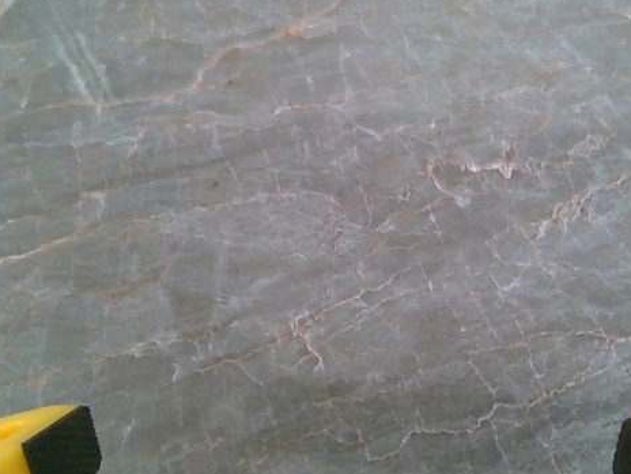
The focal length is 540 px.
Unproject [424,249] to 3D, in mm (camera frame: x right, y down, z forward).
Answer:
(42, 5, 201)

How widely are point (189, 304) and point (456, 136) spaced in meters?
0.134

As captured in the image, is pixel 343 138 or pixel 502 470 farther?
pixel 343 138

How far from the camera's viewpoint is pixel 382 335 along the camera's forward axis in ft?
0.599

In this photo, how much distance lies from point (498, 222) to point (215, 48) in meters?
0.186

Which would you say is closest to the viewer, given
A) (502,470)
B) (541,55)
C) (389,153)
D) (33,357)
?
(502,470)

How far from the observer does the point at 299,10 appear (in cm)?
31.2

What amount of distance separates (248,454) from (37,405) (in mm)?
75

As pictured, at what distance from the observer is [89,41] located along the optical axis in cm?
31.6

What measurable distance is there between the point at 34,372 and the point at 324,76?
18.2cm

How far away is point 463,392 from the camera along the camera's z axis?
0.167 m

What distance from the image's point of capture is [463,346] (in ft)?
0.578

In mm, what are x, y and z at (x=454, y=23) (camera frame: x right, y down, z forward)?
(76, -117, 287)

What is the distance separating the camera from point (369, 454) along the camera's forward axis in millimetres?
160

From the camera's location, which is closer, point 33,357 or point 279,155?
point 33,357

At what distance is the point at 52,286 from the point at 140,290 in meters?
0.036

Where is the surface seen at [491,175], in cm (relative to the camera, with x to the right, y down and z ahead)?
(7.4, -2.6, 21.9)

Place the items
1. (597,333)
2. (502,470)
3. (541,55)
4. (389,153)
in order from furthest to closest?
(541,55), (389,153), (597,333), (502,470)

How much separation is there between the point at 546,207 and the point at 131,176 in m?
0.178

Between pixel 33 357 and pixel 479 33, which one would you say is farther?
pixel 479 33

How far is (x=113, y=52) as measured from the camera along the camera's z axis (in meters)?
0.306

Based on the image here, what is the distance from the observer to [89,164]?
0.253m

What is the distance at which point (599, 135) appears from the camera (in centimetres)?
22.6
